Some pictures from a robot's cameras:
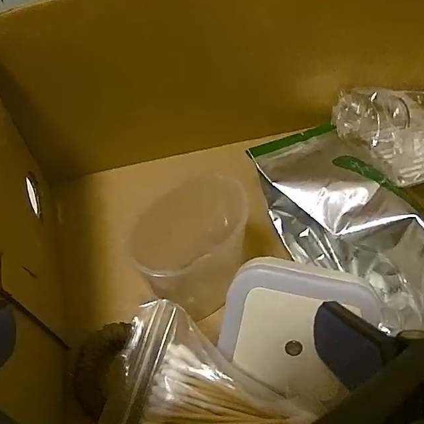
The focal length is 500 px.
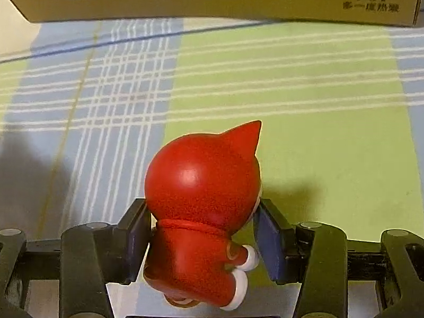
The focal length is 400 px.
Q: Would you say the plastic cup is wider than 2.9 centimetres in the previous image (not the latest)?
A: Yes
